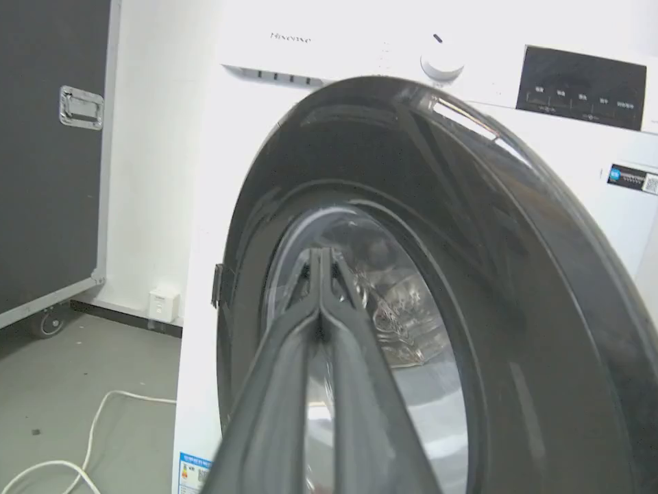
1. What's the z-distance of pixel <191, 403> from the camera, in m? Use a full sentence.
Pixel <191, 403> sits 0.54 m from the camera.
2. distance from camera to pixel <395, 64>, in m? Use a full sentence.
Looking through the camera, pixel <395, 64> is about 0.41 m away.
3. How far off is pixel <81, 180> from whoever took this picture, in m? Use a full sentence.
From where the picture was taken, pixel <81, 180> is about 0.97 m away.
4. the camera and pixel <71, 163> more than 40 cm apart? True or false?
true
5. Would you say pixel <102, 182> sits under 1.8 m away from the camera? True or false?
true
